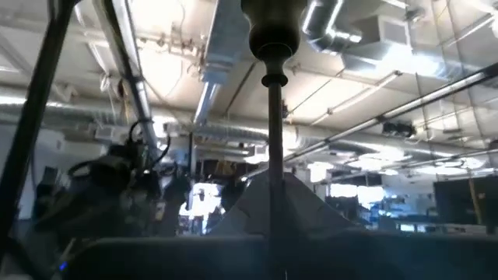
foreground pick, the point at (x=293, y=135) vs the thin stem at pixel (x=273, y=133): The thin stem at pixel (x=273, y=133).
the thin stem at pixel (x=273, y=133) ↔ the point at (x=331, y=30) distance: 2.49 metres.
the point at (x=318, y=145) distance from the point at (x=164, y=58): 3.32 metres.
closest between the point at (x=155, y=112) and the point at (x=342, y=161): The point at (x=155, y=112).
